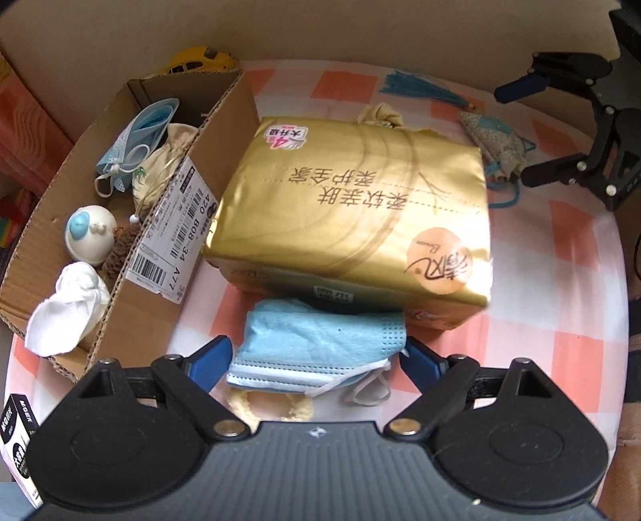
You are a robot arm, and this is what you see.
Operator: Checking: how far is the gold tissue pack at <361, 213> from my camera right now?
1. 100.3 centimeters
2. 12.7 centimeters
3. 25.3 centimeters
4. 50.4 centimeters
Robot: 2
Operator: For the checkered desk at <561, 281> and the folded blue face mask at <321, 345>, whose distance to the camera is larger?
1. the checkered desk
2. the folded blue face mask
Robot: 1
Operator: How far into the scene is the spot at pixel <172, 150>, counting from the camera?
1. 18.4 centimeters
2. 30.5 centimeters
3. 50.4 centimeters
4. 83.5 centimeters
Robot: 1
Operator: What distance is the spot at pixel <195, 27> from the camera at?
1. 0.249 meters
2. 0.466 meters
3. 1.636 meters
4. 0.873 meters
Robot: 1
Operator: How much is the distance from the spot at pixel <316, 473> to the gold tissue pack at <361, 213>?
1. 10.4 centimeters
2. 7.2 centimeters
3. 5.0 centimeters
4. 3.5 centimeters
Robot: 1
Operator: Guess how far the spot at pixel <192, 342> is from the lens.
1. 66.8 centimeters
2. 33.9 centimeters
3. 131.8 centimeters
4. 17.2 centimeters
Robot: 4
